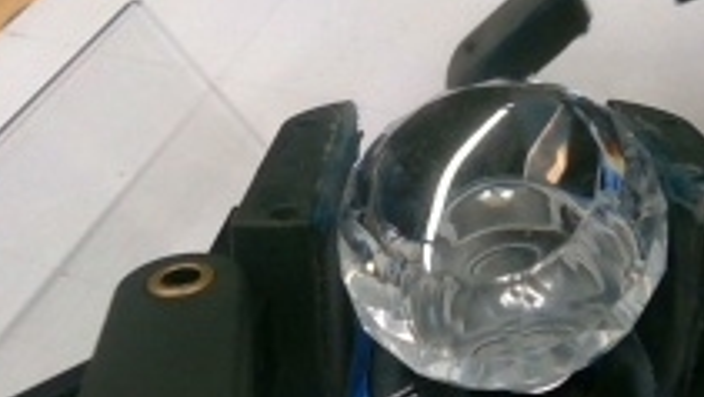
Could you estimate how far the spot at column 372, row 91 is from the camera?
Around 13.4in.
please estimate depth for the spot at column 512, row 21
Around 6.7in.
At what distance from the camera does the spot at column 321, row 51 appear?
Around 14.4in.
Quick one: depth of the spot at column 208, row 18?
Around 15.9in.
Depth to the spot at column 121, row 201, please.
Around 13.0in.
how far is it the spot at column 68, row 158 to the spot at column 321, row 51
Around 6.0in.
